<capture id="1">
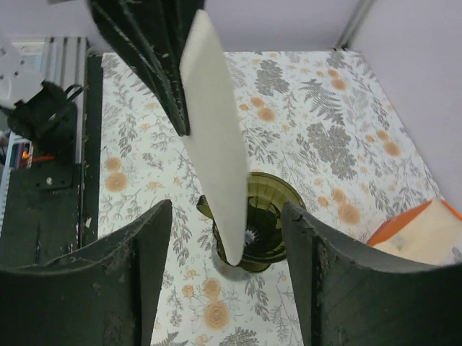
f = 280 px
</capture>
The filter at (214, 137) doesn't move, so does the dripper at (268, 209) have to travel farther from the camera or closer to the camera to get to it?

closer

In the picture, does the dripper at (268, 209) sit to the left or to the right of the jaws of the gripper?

right

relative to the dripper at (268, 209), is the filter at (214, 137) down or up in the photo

up

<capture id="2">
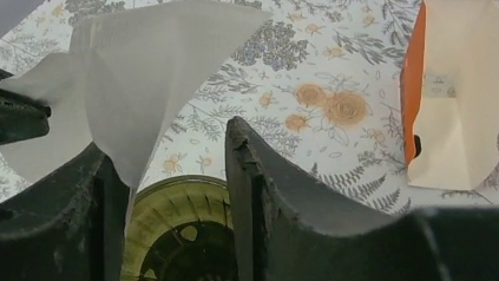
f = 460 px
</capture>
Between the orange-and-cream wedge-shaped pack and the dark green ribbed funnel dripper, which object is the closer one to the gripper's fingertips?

dark green ribbed funnel dripper

